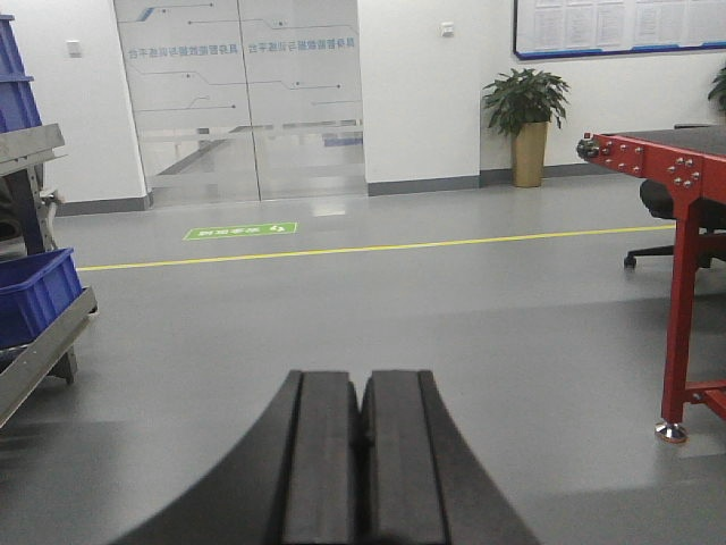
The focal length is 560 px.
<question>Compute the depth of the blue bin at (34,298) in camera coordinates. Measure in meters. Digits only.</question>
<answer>1.497</answer>
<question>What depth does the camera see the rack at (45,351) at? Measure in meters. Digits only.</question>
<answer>1.483</answer>
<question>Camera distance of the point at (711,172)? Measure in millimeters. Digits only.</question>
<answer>1353</answer>
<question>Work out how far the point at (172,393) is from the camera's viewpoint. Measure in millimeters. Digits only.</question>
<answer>1856</answer>
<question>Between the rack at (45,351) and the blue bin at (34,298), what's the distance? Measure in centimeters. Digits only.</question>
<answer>14.4</answer>
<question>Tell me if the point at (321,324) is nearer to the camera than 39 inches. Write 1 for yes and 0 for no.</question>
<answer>0</answer>
